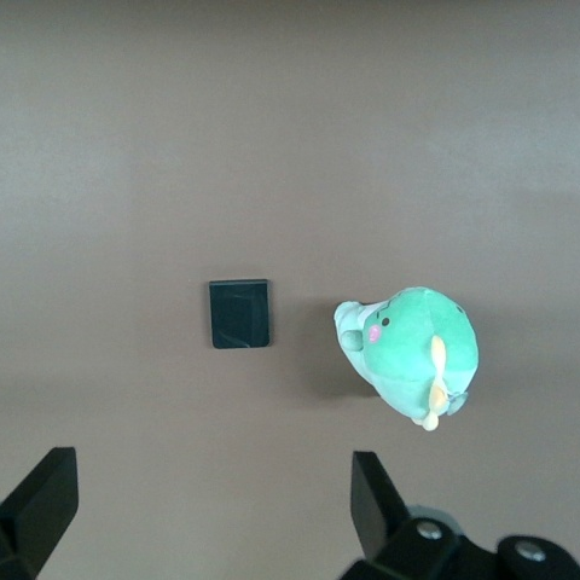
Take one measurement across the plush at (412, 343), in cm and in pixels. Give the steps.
Actual size ≈ 10.9 cm
Endpoints: (371, 383), (455, 303)
Size in pixels = √((455 - 371)² + (383 - 303)²) = 116 px
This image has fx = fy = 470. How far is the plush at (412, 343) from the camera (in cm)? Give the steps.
Distance from the camera = focal length · actual size / size in pixels = 470 · 10.9 / 116 = 44.2 cm
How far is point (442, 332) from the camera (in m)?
0.408
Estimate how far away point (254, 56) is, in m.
0.542
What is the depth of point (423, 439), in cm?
60.8
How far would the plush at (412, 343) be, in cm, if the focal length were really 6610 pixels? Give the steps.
Distance from the camera = focal length · actual size / size in pixels = 6610 · 10.9 / 116 = 621.1 cm
